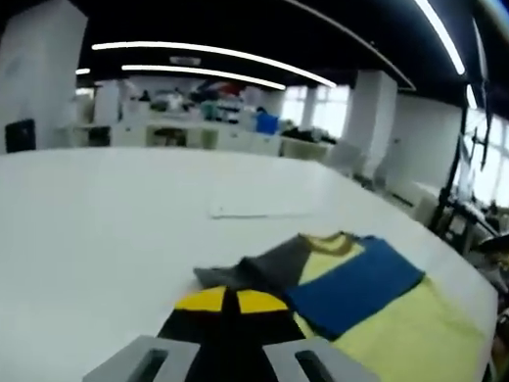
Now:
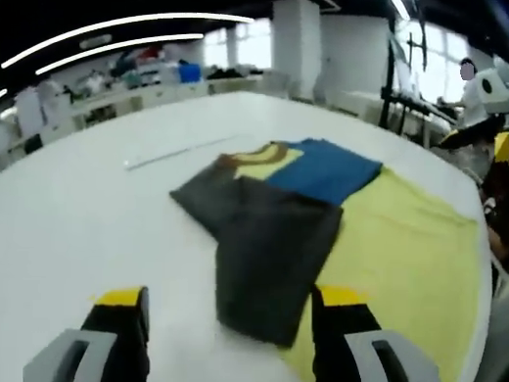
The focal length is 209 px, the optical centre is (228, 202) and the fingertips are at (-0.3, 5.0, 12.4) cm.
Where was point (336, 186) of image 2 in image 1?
[383, 289]
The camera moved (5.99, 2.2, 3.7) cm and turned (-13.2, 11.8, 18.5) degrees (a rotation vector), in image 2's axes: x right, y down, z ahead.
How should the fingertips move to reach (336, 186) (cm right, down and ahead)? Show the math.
Match in image 1: (383, 289)
Lens distortion: too large to triangulate
Depth ≈ 26.2 cm
Right of the camera ≈ 14.9 cm
Down from the camera ≈ -2.2 cm
From the fingertips = (right, down, depth) − fingertips = (14.9, -2.2, 26.2) − (-0.3, 5.0, 12.4) = (15.2, -7.2, 13.8) cm
If I closed now, would that point be between the fingertips? no
